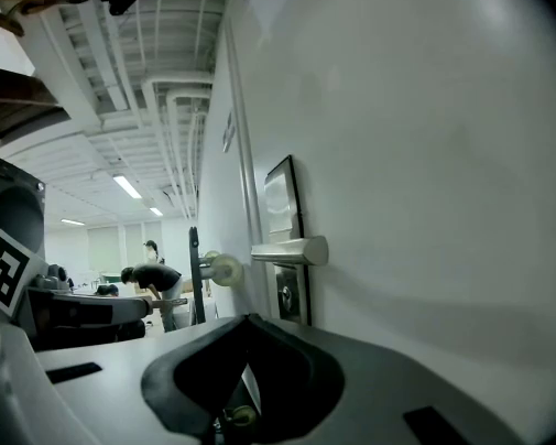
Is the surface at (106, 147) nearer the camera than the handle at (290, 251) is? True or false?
false

